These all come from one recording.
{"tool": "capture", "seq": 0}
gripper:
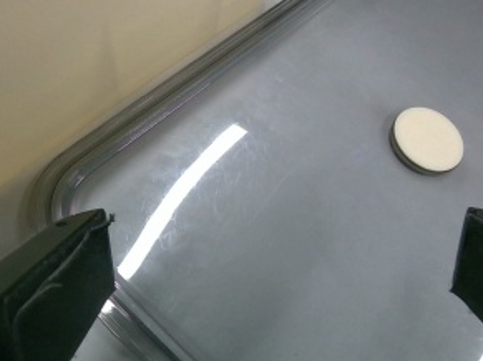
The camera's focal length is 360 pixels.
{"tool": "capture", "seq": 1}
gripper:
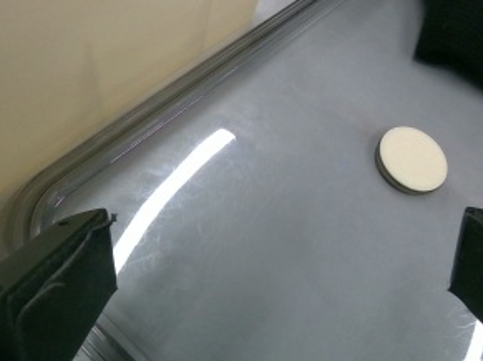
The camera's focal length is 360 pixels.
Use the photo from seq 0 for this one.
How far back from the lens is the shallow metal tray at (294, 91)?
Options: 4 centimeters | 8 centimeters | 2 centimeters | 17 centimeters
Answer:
17 centimeters
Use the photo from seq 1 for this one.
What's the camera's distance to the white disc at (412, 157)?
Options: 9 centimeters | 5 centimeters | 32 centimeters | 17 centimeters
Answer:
17 centimeters
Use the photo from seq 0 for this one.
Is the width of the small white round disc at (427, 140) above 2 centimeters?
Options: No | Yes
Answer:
Yes
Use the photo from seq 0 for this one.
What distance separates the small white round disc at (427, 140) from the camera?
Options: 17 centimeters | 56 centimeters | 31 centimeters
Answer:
17 centimeters
